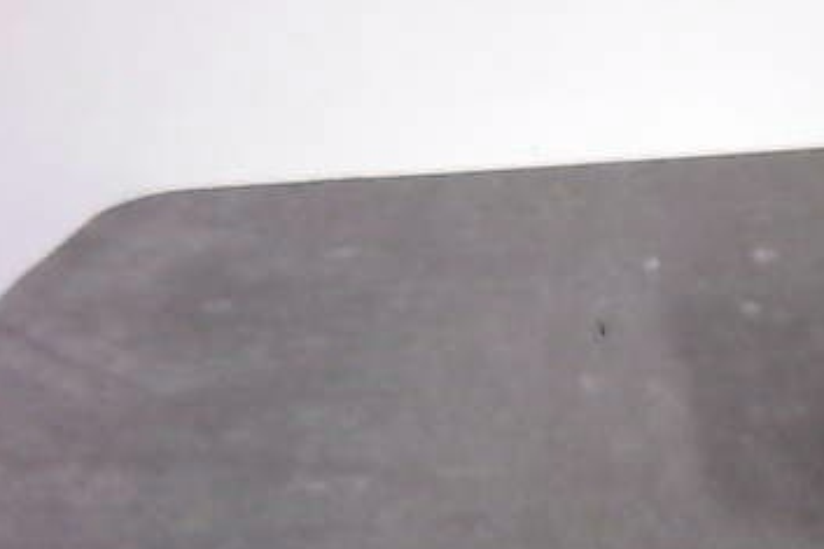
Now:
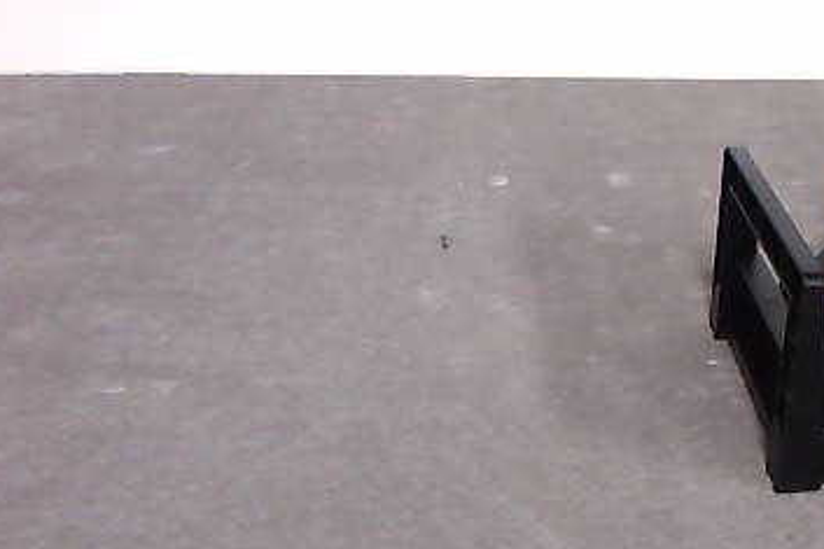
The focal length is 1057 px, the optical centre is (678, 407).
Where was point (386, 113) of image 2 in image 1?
[544, 203]
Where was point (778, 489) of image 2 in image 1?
out of view
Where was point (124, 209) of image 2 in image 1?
[317, 312]
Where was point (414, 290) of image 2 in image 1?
[577, 379]
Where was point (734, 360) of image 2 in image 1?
out of view
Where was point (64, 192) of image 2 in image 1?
[264, 299]
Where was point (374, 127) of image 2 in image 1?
[533, 218]
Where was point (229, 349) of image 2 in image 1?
[414, 443]
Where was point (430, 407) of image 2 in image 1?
[597, 495]
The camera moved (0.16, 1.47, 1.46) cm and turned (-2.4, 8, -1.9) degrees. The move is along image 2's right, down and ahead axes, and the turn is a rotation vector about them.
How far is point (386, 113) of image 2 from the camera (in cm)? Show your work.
In image 1: (544, 203)
Lens distortion: small
With the camera's turn undone = (544, 203) rotated by (2.4, -8, 1.9) degrees = (396, 143)
Shift in y = 143 − 113 = 30 px
Pixels from centre = 143 − 407 = -264 px
Depth = (focal length × move down − pixels from centre × move ahead) / shift = (1057 × 1.47 − (-264) × 1.46) / 30 = (1553.79 − (-385.44)) / 30 = 1939.23 / 30 = 64.6 cm
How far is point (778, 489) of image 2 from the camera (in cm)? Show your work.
In image 1: out of view, so can't triangulate
Depth by eye ≈ 35.0 cm
